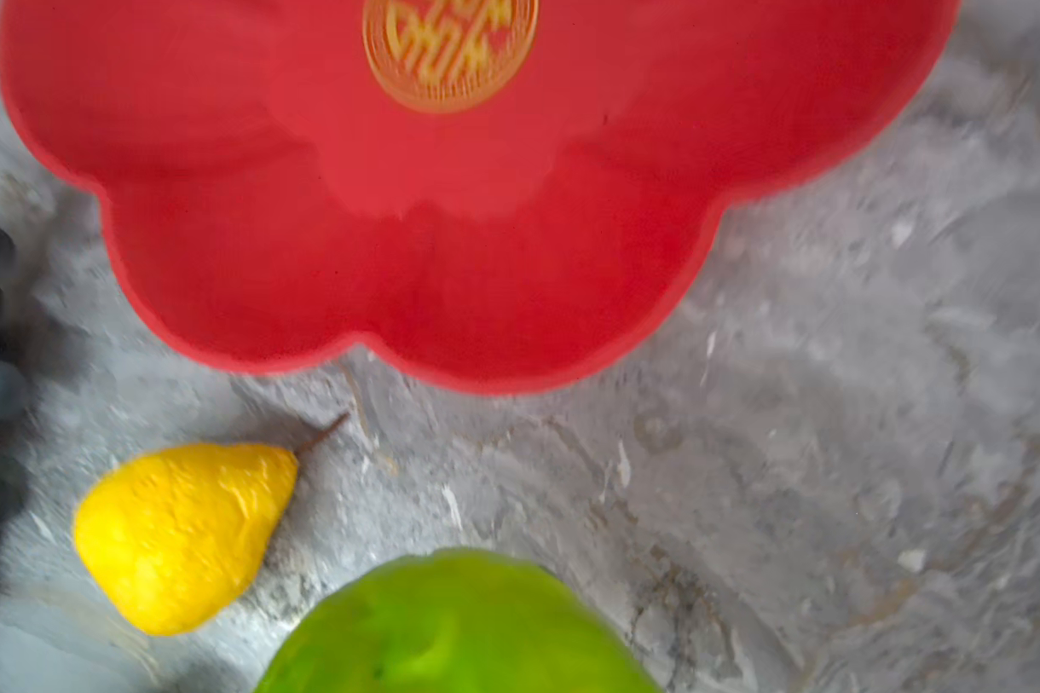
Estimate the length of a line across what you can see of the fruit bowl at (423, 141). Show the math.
Physical span ≈ 20.2 cm
Opposite edges: (40, 158), (843, 158)
Span in the image = 843 − 40 = 803 px
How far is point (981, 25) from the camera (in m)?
0.161
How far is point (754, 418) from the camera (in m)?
0.168
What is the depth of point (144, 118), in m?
0.184
